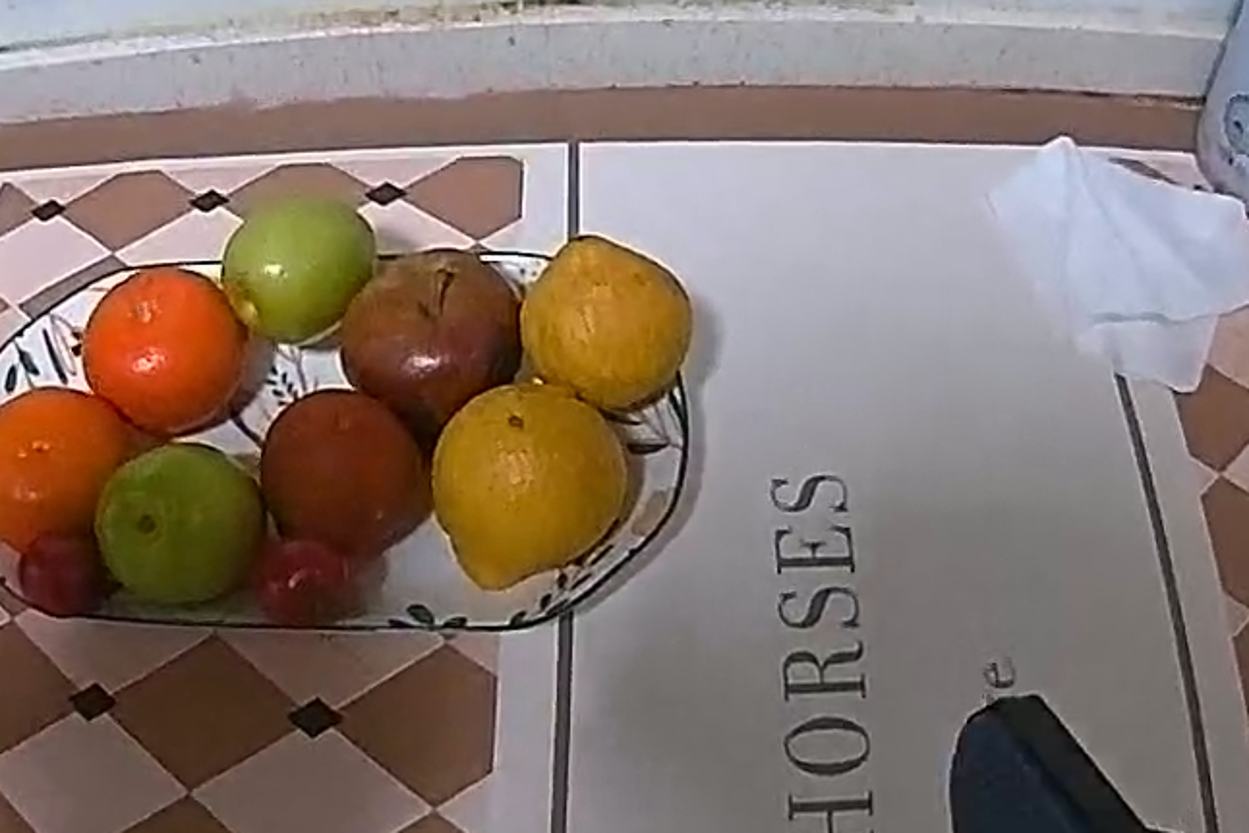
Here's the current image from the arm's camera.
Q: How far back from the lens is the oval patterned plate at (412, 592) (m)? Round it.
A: About 0.39 m.
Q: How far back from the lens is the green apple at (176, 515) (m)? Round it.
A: About 0.36 m.
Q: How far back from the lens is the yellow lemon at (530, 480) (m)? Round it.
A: About 0.36 m.
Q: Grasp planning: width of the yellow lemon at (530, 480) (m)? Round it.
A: About 0.06 m.
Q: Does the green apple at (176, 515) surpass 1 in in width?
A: Yes.
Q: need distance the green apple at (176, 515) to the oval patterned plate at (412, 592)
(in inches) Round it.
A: About 3 in.
